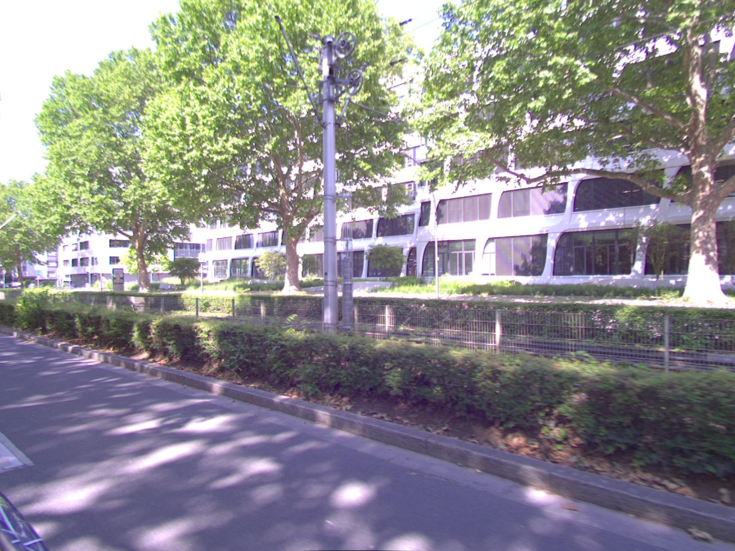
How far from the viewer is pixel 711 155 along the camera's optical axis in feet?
61.6

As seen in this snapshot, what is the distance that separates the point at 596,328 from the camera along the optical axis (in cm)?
1019

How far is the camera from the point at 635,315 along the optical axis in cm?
960

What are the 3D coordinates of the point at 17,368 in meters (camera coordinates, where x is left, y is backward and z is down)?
(6.16, -7.96, 1.58)

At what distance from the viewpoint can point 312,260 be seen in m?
48.4

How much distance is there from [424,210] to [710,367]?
115 feet

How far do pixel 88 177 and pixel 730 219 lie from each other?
5130cm

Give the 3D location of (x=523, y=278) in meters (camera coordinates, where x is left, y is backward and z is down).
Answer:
(-11.90, -35.11, 0.19)

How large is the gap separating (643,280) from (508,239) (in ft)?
41.8

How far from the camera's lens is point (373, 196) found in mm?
33805

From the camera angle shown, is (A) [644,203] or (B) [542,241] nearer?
(A) [644,203]

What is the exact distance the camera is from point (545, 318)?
10.9 m

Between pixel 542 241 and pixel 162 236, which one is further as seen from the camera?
pixel 162 236

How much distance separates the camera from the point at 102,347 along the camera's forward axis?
395 inches

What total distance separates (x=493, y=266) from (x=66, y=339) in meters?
31.3

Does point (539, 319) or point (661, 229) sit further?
point (661, 229)

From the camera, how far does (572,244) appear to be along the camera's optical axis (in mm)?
33015

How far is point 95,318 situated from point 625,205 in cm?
3129

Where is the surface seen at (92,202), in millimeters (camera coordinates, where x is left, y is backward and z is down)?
(30227, -49716, -7804)

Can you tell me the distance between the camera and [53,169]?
44.0 meters

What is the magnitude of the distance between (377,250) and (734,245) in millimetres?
22210

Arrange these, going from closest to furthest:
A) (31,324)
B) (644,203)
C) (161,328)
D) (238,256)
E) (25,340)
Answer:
(161,328)
(25,340)
(31,324)
(644,203)
(238,256)

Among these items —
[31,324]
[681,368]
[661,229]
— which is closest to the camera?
[681,368]
